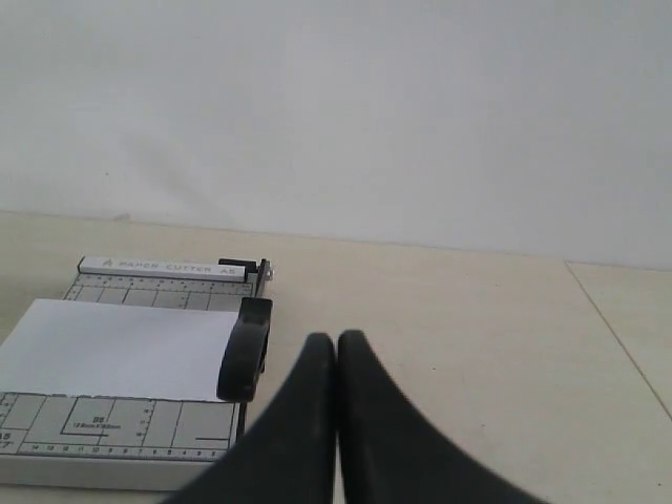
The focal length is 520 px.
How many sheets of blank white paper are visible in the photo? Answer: One sheet.
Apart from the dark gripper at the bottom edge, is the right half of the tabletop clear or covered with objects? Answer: The right half of the tabletop is clear.
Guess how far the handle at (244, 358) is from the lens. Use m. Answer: It's about 0.261m away.
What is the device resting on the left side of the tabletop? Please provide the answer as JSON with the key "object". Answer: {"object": "paper cutter"}
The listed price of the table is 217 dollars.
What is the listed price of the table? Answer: The listed price of the table is 217 dollars.
